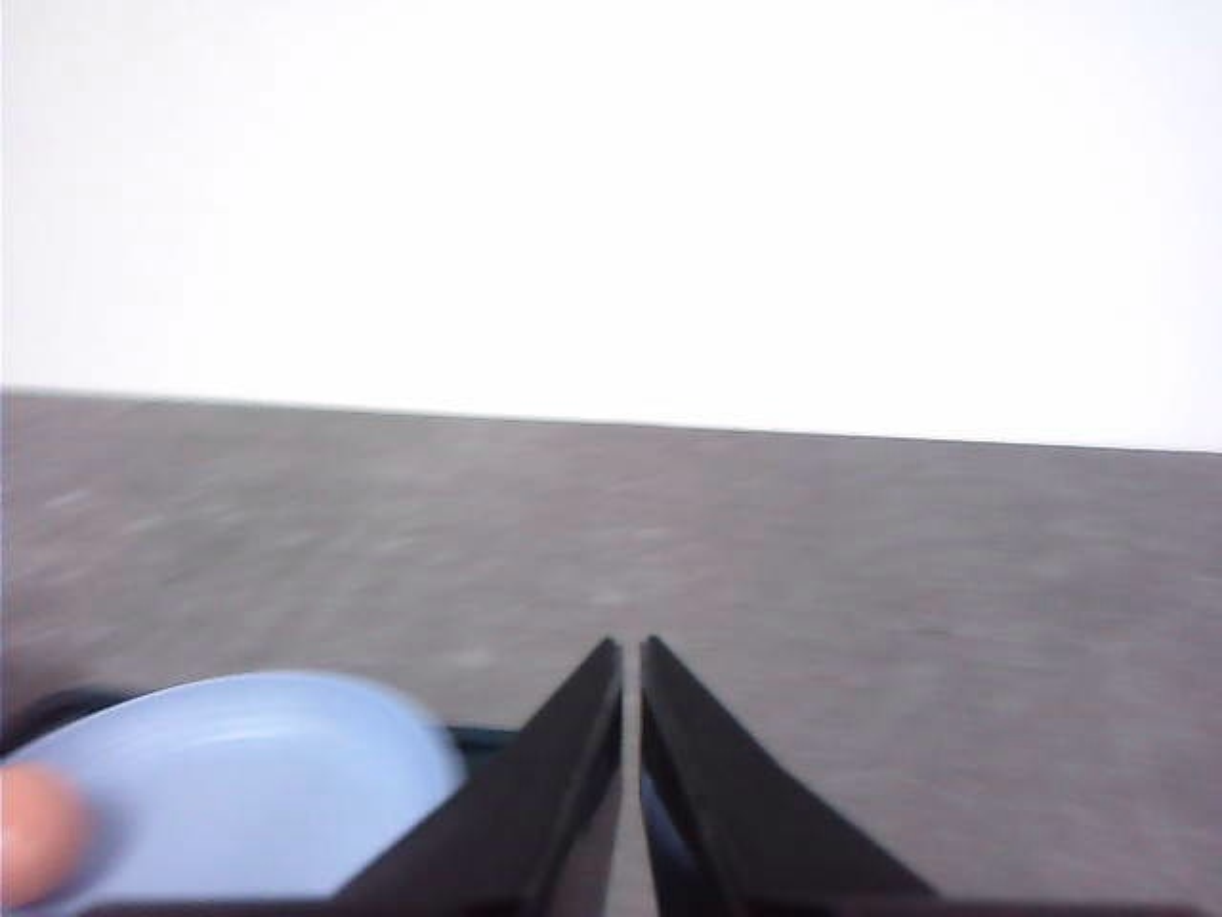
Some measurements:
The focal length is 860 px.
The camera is 0.293 m above the table.
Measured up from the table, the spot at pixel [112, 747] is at 0.020 m.
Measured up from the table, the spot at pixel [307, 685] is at 0.028 m.
